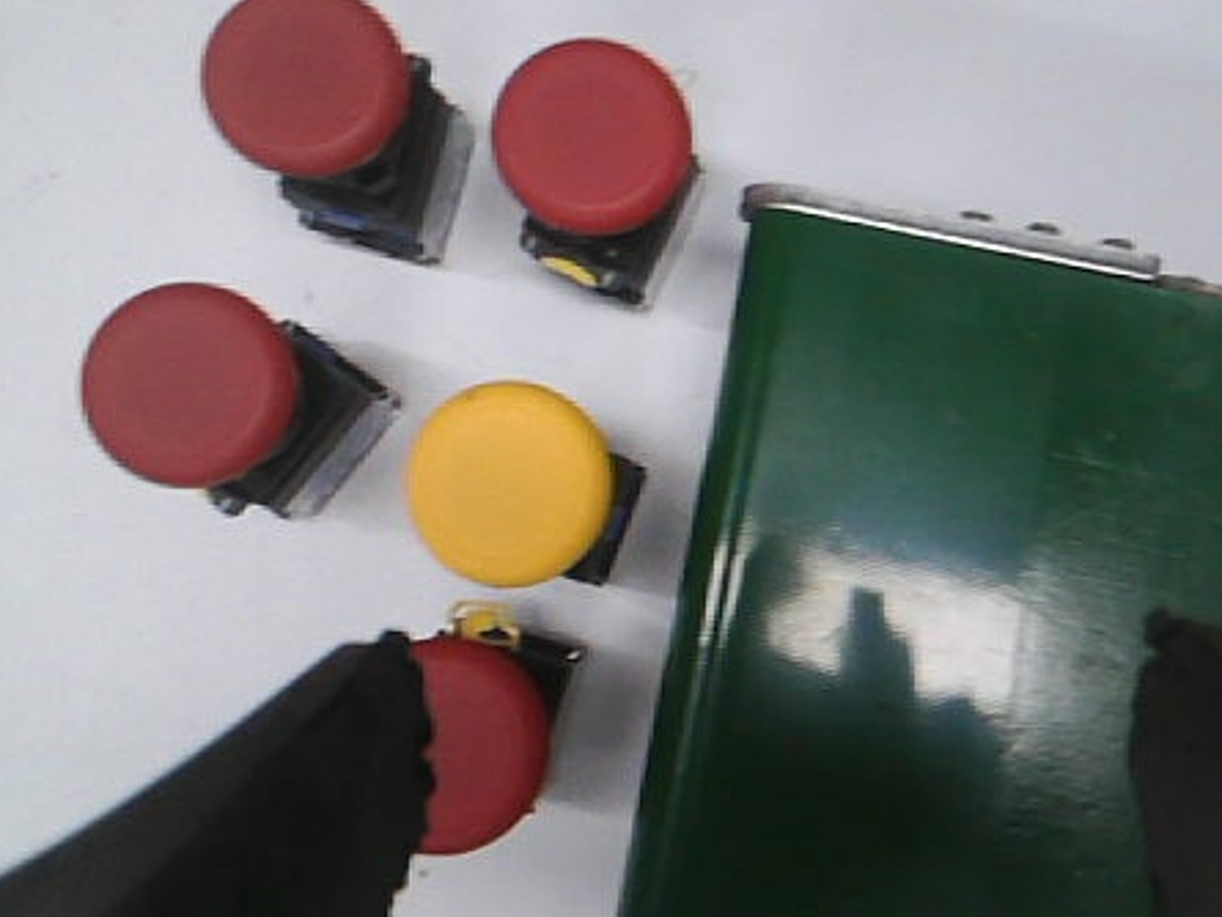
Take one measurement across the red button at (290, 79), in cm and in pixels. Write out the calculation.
Actual size ~ 3.8 cm
Edge pixels: (201, 79), (407, 79)
Size in pixels = 407 - 201 = 206 px
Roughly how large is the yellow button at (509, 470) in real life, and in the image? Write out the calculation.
Actual size ~ 3.7 cm
Edge pixels: (509, 382), (509, 586)
Size in pixels = 586 - 382 = 204 px
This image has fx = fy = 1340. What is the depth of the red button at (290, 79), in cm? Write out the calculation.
Depth = focal length * actual size / size in pixels = 1340 * 3.8 / 206 = 24.7 cm
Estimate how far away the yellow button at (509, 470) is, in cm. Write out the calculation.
Depth = focal length * actual size / size in pixels = 1340 * 3.7 / 204 = 24.3 cm
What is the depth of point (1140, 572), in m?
0.26
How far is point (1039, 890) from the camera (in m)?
0.25
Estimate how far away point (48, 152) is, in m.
0.33
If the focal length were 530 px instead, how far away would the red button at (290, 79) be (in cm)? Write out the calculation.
Depth = focal length * actual size / size in pixels = 530 * 3.8 / 206 = 9.8 cm
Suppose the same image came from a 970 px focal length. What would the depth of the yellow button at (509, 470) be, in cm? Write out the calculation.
Depth = focal length * actual size / size in pixels = 970 * 3.7 / 204 = 17.6 cm
